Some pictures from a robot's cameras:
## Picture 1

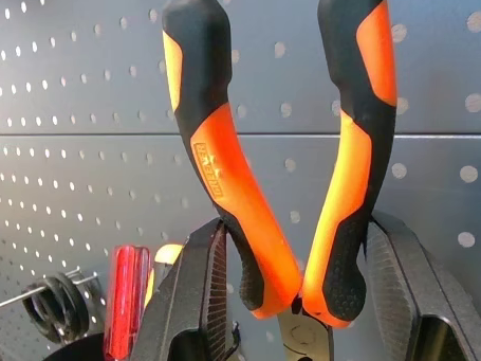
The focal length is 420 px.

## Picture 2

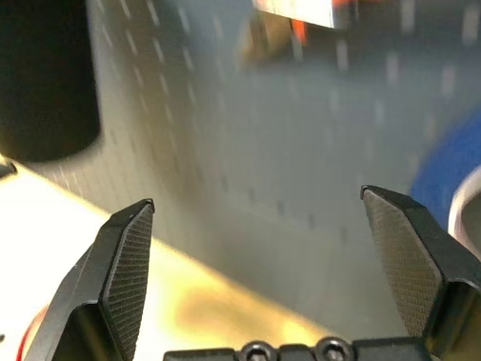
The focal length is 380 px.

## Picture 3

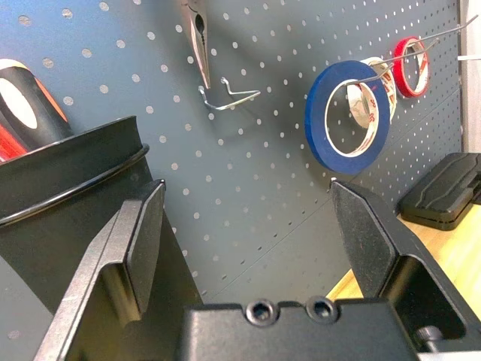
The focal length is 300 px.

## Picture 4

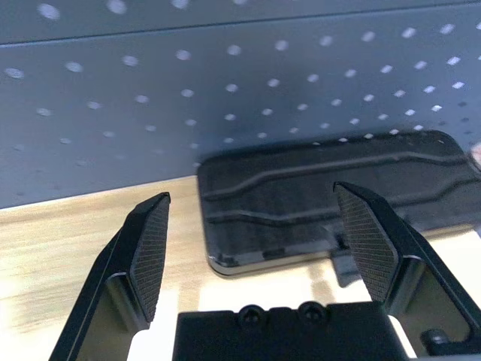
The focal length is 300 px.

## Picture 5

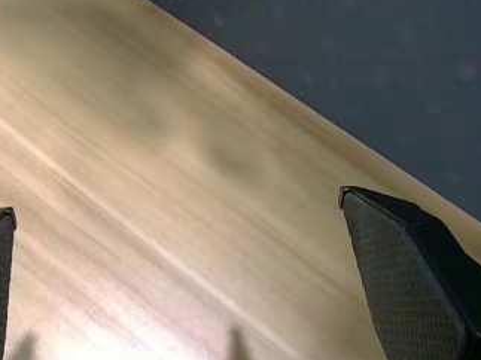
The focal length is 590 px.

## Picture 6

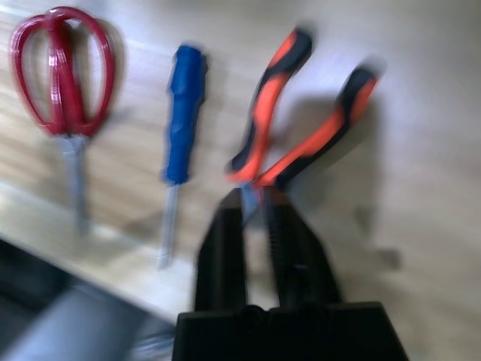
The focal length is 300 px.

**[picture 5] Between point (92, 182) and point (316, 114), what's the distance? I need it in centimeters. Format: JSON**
{"value_cm": 10.3}

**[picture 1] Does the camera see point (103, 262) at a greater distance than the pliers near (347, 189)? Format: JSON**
{"value": true}

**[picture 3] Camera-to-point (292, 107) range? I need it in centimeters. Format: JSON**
{"value_cm": 32.7}

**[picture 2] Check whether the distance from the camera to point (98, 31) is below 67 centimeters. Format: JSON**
{"value": true}

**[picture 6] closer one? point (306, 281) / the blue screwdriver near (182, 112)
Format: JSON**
{"value": "point (306, 281)"}

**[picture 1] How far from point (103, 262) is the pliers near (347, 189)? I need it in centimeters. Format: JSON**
{"value_cm": 28.4}

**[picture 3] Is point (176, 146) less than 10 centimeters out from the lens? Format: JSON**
{"value": false}

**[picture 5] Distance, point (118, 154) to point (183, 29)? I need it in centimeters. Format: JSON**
{"value_cm": 7.1}

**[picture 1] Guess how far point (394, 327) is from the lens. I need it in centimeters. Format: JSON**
{"value_cm": 9.0}

